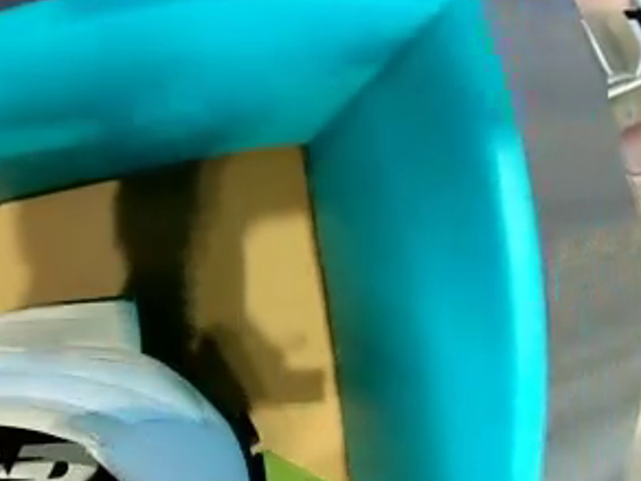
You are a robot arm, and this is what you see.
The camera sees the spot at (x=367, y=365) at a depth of 17.8 cm.
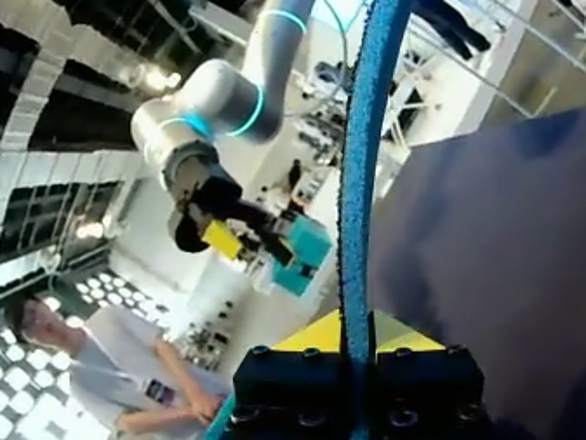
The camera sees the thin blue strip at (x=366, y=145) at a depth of 7.5 cm.
